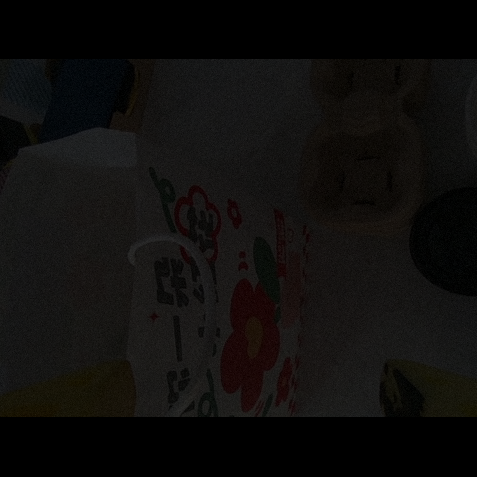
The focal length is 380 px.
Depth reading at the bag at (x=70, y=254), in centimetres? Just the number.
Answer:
30.1
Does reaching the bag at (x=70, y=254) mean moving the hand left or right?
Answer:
left
